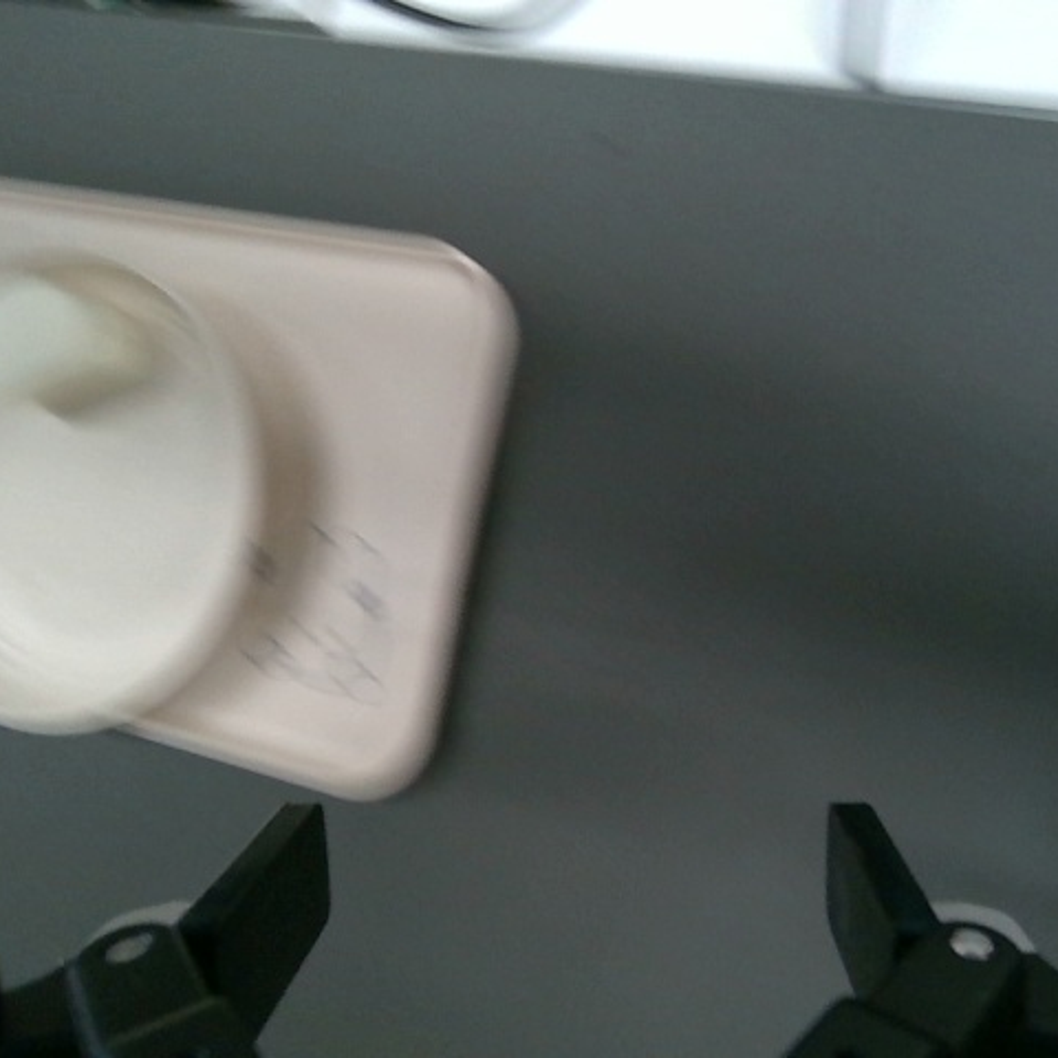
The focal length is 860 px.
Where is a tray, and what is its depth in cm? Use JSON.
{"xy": [402, 488], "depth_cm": 34.4}
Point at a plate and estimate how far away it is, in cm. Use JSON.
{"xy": [84, 554], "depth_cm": 36.7}
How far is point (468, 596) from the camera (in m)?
0.340
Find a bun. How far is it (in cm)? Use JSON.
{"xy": [38, 340], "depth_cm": 33.5}
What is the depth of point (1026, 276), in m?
0.302
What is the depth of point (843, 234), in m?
0.315
